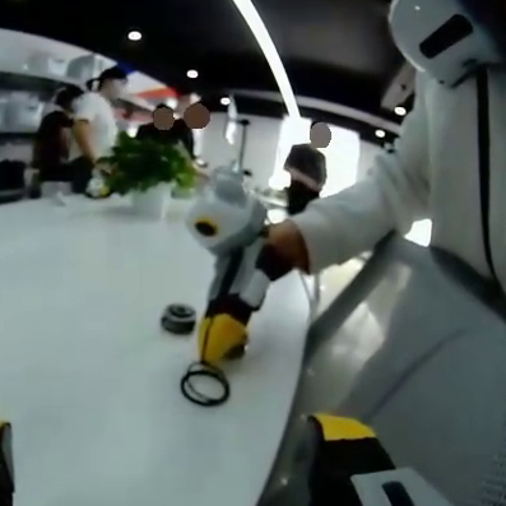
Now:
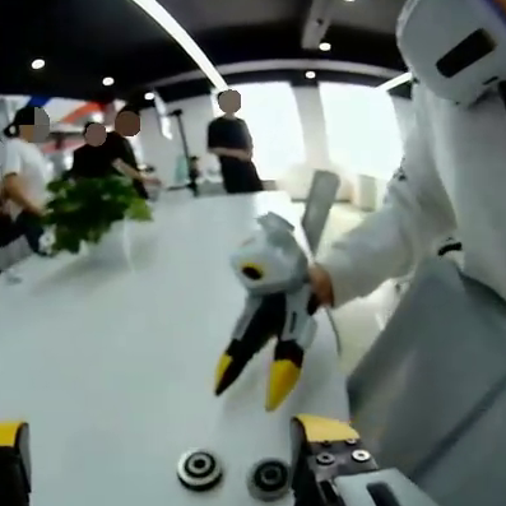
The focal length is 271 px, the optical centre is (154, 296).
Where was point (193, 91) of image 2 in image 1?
[266, 111]
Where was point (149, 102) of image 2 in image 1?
[223, 107]
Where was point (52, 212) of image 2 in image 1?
[114, 155]
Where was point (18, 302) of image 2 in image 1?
[59, 216]
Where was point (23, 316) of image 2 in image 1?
[62, 224]
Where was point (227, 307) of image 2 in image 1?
hidden
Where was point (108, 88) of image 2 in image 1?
[190, 80]
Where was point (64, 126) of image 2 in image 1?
[138, 100]
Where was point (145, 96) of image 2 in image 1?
[221, 100]
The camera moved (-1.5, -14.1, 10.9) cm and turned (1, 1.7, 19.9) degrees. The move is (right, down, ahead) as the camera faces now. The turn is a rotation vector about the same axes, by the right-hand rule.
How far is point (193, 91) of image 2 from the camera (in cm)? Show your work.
Match in image 1: (266, 111)
Lens distortion: too large to triangulate
Estimated depth ≈ 419.1 cm
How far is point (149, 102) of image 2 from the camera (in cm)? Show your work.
Match in image 1: (223, 107)
Lens distortion: too large to triangulate
Estimated depth ≈ 431.9 cm
